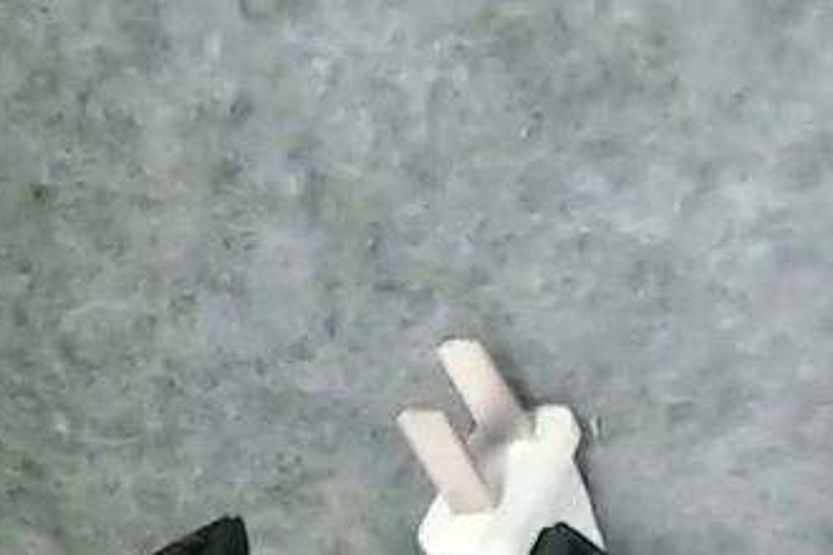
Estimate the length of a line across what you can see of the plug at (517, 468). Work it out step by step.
Actual span ≈ 1.9 cm
Opposite edges: (434, 485), (576, 457)
Apparent span = √((576 - 434)² + (485 - 457)²) = 145 px
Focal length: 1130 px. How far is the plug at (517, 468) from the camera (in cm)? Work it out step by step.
Depth = focal length × actual span / apparent span = 1130 × 1.9 / 145 = 14.8 cm
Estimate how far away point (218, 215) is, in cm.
14.9
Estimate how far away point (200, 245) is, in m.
0.15
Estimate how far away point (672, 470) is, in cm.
14.6
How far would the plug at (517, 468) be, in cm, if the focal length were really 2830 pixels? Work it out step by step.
Depth = focal length × actual span / apparent span = 2830 × 1.9 / 145 = 37.1 cm
